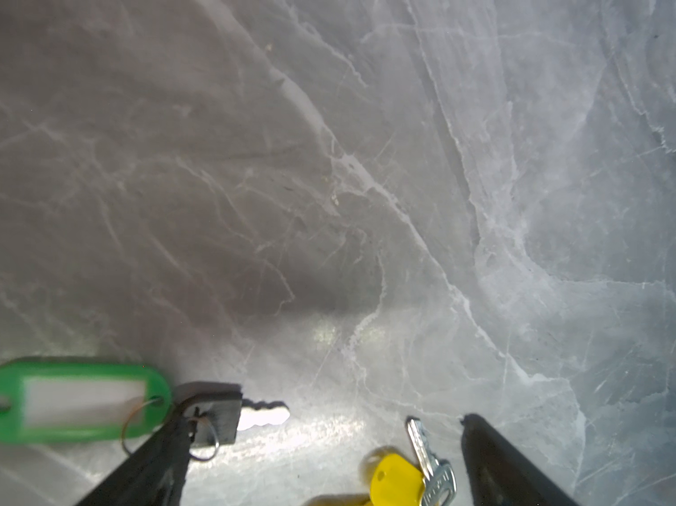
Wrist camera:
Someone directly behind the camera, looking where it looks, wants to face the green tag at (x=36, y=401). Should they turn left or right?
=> Left
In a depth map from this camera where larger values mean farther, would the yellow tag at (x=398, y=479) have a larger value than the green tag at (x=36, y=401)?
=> Yes
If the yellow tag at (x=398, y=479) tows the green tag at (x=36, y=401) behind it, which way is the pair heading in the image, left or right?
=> Right
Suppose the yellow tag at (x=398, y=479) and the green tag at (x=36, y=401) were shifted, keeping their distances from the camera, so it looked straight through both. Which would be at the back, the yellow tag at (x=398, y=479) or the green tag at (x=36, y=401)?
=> The yellow tag
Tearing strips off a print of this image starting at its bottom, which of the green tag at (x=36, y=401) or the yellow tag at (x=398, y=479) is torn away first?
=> The yellow tag
